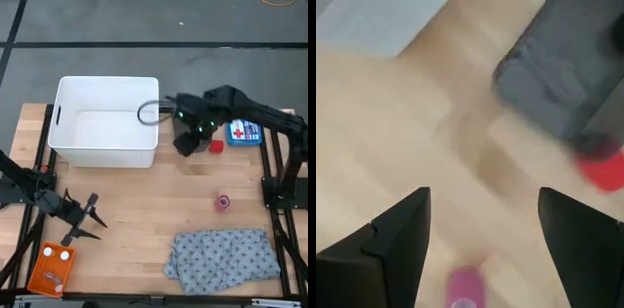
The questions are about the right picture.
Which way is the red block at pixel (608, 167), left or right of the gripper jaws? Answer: right
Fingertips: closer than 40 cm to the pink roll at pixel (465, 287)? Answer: yes
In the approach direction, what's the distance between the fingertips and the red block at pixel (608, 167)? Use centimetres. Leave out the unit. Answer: 18.5
